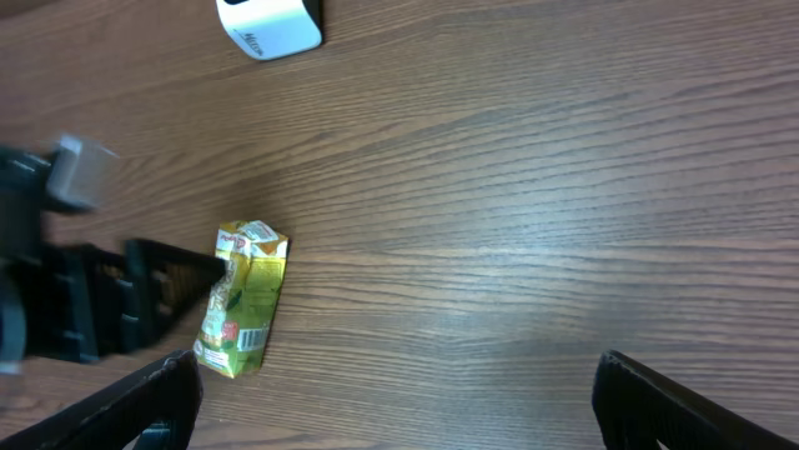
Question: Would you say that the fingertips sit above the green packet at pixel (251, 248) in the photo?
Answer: no

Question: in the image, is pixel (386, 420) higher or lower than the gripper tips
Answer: lower

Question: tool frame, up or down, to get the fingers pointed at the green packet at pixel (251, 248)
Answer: down

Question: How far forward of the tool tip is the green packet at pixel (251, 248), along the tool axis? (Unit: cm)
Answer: 25.1

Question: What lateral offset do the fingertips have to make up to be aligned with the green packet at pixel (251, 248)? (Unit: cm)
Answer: left 13.2

